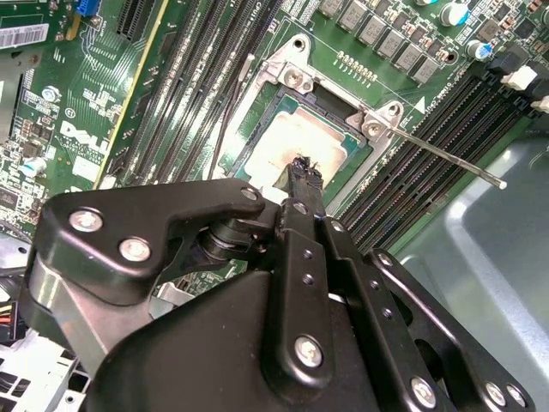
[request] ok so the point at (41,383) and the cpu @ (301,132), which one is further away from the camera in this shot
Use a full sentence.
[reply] Of the point at (41,383) and the cpu @ (301,132), the one farther from the camera is the point at (41,383).
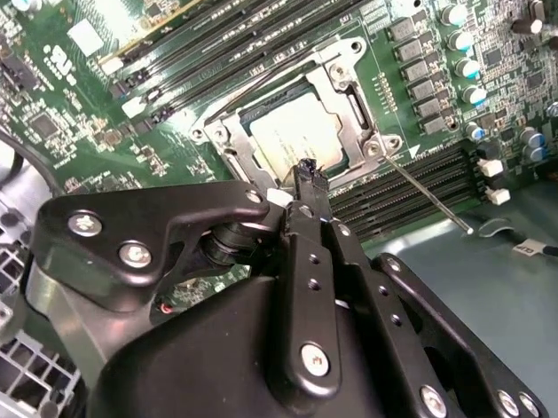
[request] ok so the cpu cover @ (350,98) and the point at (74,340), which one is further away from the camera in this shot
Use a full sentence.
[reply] Of the cpu cover @ (350,98) and the point at (74,340), the one farther from the camera is the cpu cover @ (350,98).
